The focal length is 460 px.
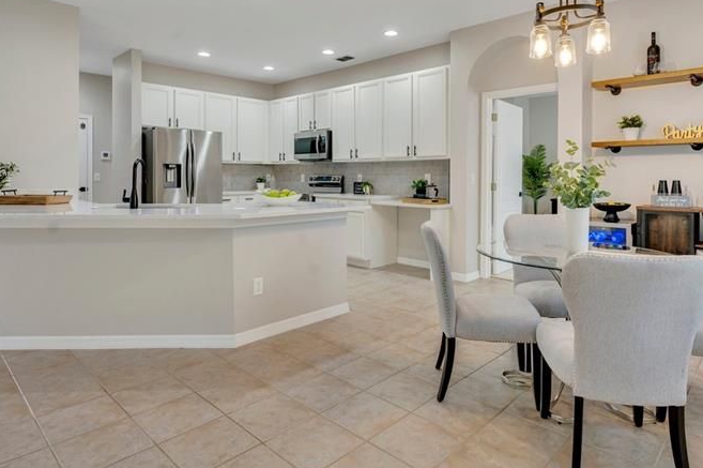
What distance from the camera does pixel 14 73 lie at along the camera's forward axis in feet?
13.0

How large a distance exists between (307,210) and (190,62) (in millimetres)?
3999

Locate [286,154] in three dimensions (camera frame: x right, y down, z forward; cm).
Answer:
(-101, -127, 721)

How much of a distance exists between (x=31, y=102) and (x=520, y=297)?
4297 mm

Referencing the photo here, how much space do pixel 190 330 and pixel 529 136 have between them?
21.2ft

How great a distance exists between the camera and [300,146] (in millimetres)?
6794

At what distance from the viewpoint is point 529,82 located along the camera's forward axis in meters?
4.56

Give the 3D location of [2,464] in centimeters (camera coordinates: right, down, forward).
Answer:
(-138, 90, 202)

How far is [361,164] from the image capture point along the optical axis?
6.56 meters

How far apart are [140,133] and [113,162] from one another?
667 mm

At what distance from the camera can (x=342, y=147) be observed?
631 centimetres

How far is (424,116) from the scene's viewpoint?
528cm

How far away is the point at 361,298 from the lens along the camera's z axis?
4383 millimetres

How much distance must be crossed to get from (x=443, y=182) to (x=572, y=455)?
4111 mm

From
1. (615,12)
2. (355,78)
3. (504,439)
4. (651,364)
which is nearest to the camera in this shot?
(651,364)

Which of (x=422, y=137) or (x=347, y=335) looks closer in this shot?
(x=347, y=335)

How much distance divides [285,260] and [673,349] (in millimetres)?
2429

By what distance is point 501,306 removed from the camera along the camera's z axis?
94.5 inches

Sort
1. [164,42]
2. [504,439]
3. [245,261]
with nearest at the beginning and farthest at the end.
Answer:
[504,439]
[245,261]
[164,42]

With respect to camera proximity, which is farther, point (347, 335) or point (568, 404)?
point (347, 335)

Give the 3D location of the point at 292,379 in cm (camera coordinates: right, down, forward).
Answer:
(-32, 80, 272)

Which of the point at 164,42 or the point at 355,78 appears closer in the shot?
the point at 164,42

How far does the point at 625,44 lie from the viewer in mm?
3731
